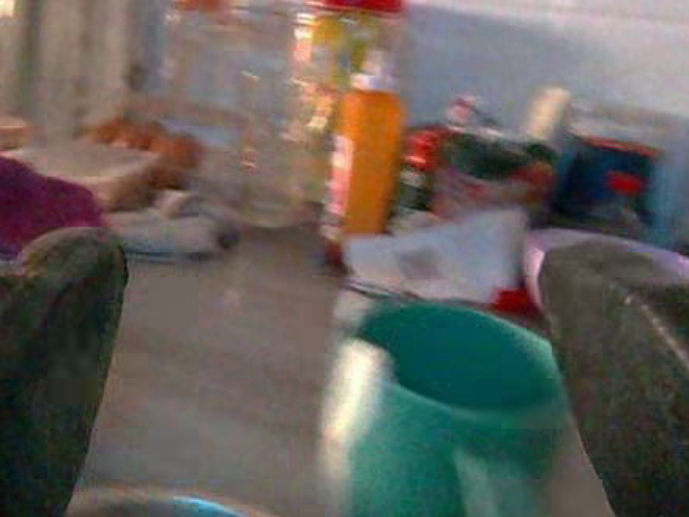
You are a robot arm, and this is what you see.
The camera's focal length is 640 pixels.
Prompt: Length of the straight line joining the surface at (461, 224) and the surface at (426, 210), in cm?
Response: Around 3.2 cm.

Prompt: Is the surface at (429, 451) more in the foreground than the surface at (294, 358)? (Y/N)
Response: Y.

Prompt: does the surface at (598, 322) sit further than 10 cm away from the lens
(Y/N)
Response: N.

